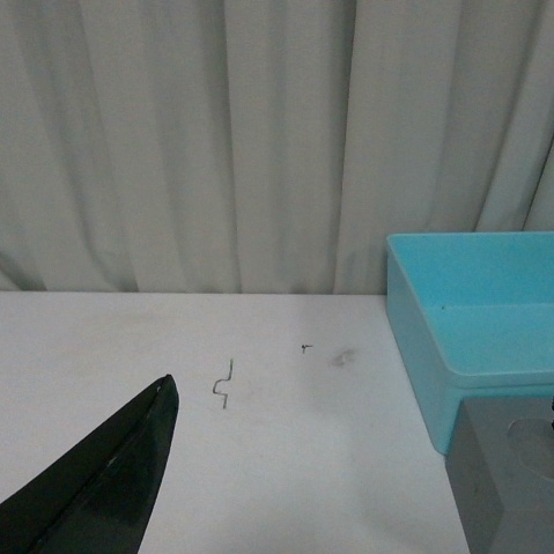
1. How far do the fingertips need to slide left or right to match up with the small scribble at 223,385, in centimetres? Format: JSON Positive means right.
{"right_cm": -10.0}
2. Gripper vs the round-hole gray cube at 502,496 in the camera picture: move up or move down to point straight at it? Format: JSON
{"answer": "down"}
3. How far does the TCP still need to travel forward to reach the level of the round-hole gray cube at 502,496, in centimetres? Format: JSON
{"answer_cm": 9.7}
